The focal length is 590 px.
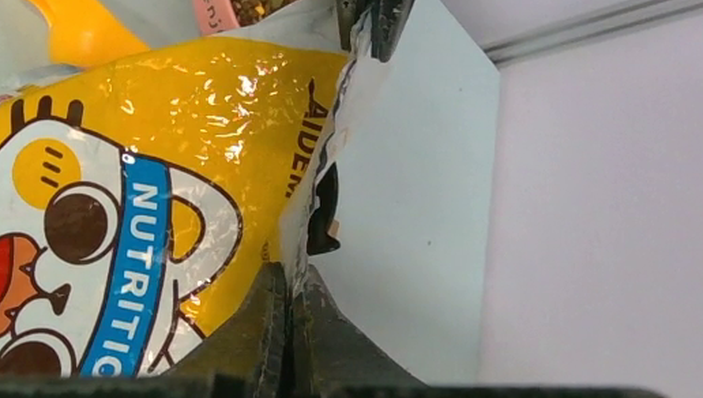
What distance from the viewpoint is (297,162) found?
0.602 feet

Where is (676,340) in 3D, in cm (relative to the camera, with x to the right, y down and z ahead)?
(34.3, 15.0, 65.4)

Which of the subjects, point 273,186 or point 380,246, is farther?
point 380,246

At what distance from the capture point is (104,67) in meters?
0.190

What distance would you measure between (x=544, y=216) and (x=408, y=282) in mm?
246

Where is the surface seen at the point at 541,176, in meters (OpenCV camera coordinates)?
(0.256, -0.030, 0.826)

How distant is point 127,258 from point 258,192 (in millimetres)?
47

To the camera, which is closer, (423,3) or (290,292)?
(290,292)

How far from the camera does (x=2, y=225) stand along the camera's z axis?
182 mm

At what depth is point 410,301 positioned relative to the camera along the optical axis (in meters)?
0.662

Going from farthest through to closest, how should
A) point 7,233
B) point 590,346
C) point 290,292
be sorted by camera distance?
point 590,346 > point 7,233 > point 290,292

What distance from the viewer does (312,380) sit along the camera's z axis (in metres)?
0.076

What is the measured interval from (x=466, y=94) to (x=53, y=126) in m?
0.705

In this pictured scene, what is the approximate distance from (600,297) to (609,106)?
0.257m

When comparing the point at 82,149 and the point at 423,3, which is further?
the point at 423,3

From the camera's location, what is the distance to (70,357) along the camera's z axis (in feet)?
0.567

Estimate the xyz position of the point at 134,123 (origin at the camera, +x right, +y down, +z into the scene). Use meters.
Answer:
(-0.072, -0.025, 0.187)

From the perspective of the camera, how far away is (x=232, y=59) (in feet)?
0.620

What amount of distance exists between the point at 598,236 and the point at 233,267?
662 mm

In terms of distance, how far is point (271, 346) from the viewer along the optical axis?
0.296 feet

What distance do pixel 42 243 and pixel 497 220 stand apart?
2.376 ft

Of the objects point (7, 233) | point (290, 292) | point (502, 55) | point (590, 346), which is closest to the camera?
point (290, 292)

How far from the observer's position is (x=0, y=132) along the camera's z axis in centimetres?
18.7
